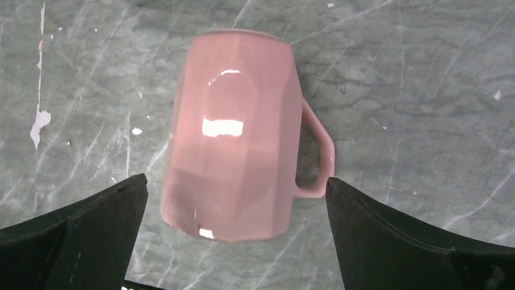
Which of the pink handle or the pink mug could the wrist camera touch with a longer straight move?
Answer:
The pink handle.
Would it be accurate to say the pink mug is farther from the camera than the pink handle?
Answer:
No.
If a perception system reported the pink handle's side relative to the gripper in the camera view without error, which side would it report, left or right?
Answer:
Right.
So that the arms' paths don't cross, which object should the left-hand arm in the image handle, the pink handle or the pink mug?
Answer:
The pink mug.
